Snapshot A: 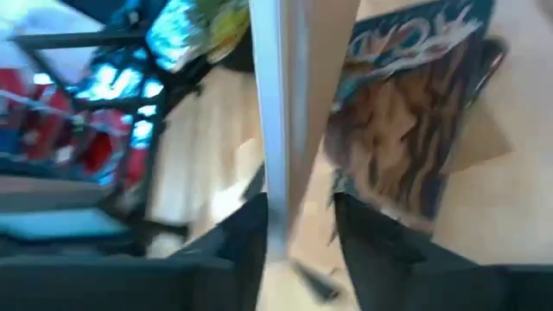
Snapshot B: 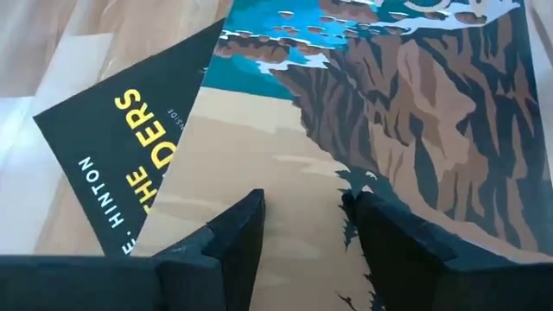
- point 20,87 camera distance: 19 centimetres
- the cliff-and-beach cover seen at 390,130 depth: 13 centimetres
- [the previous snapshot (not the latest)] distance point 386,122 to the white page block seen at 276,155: 14 centimetres
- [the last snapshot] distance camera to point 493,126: 13 centimetres
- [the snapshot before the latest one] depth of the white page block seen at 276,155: 9 centimetres
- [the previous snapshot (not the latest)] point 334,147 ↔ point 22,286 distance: 21 centimetres
